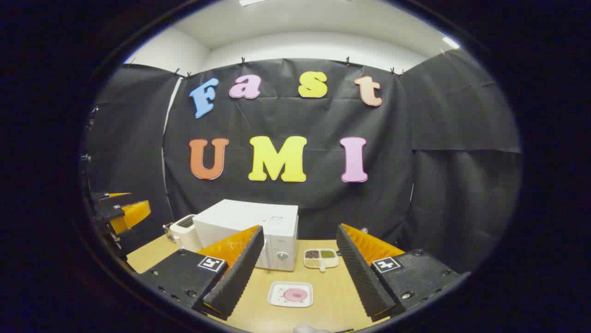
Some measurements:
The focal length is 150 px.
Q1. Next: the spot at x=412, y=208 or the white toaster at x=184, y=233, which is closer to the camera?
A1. That would be the white toaster at x=184, y=233.

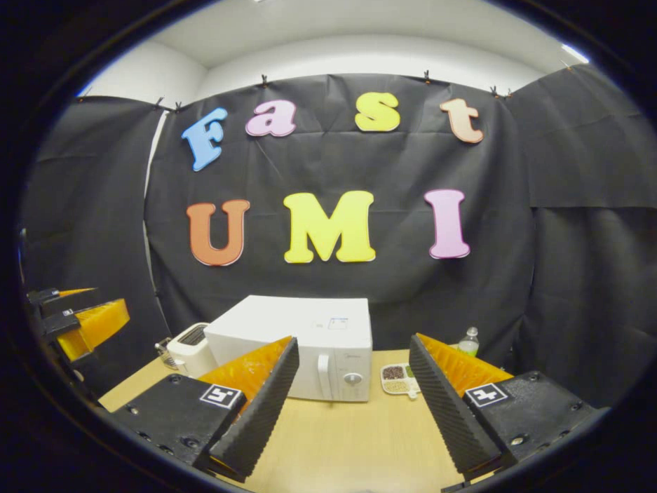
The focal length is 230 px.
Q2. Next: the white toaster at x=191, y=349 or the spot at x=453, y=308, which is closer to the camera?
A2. That would be the white toaster at x=191, y=349.

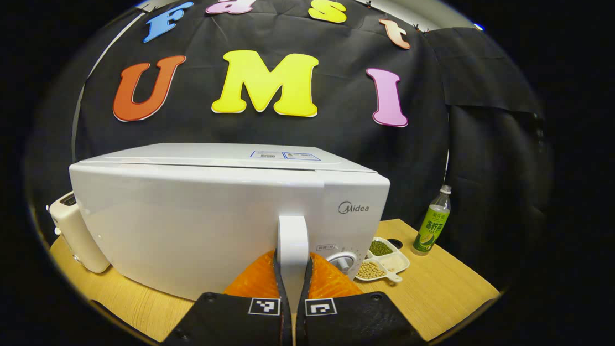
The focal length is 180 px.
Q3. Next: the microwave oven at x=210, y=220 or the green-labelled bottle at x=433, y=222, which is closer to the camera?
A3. That would be the microwave oven.

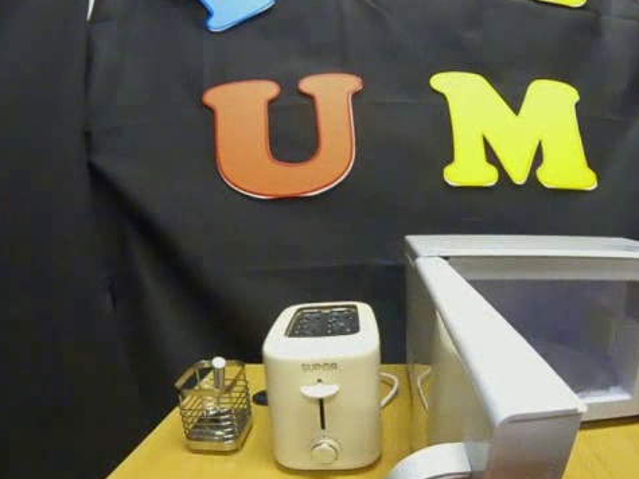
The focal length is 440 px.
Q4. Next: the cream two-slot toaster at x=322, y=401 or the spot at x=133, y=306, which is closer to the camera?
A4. That would be the cream two-slot toaster at x=322, y=401.

